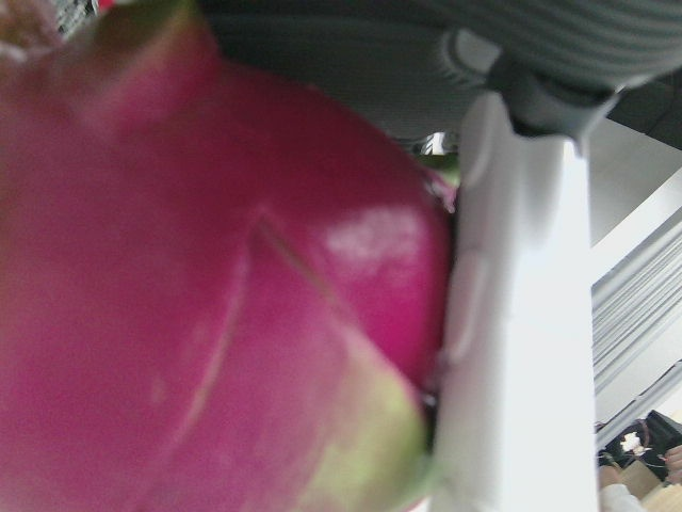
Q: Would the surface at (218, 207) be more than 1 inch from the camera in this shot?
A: Yes
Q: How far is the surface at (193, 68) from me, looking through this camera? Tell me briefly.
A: The surface at (193, 68) sits about 2.9 inches away.
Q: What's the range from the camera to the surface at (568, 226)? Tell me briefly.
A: 2.9 inches, roughly.
